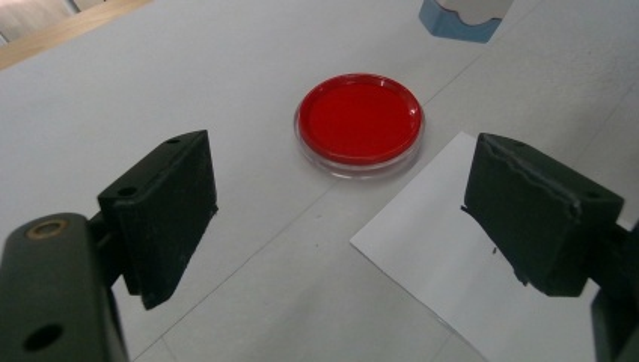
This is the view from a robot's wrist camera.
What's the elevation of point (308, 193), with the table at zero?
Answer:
roughly 0 mm
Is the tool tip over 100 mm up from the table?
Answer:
no
